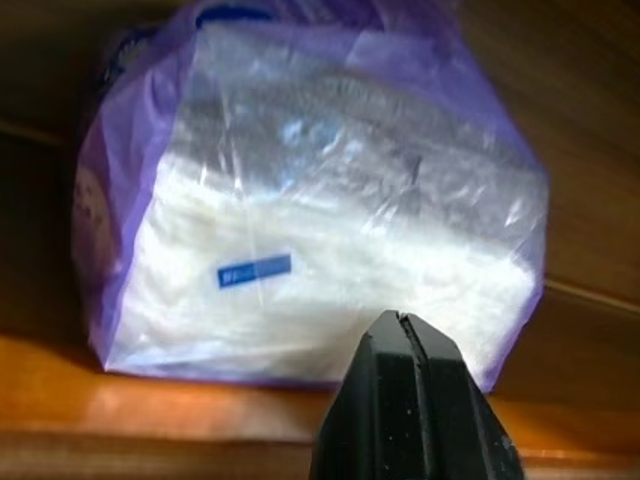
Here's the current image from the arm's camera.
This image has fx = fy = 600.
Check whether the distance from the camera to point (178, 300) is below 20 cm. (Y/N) Y.
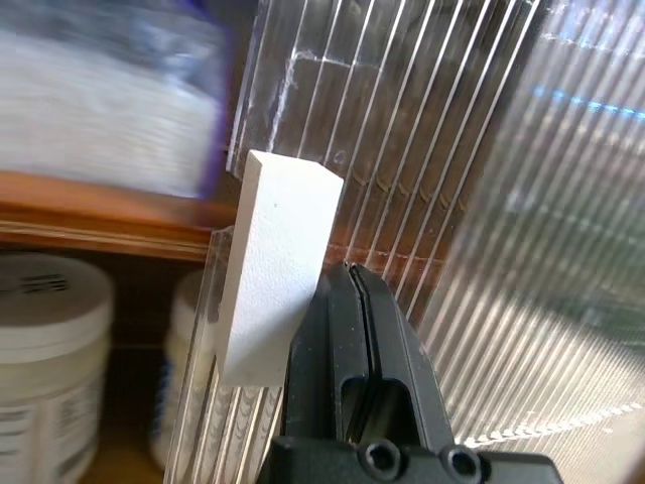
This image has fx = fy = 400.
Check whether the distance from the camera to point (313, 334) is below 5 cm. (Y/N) N.
